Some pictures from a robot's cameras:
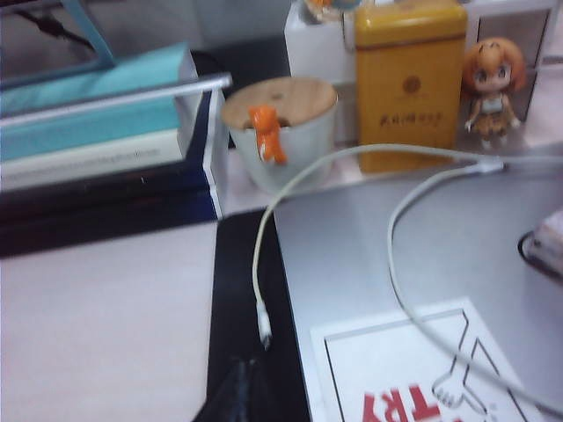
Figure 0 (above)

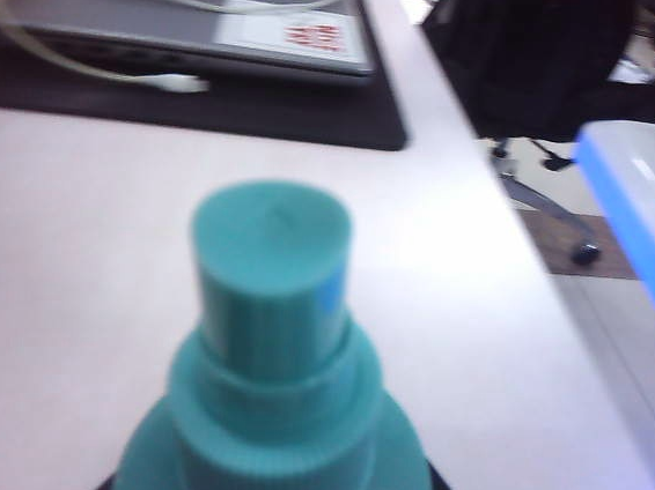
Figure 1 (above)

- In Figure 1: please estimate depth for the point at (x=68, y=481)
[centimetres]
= 13.6
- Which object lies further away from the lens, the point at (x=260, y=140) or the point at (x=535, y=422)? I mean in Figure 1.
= point at (x=260, y=140)
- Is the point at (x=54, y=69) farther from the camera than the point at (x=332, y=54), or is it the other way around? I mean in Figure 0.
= point at (x=54, y=69)
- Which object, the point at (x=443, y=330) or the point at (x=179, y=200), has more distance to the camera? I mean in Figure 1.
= point at (x=179, y=200)
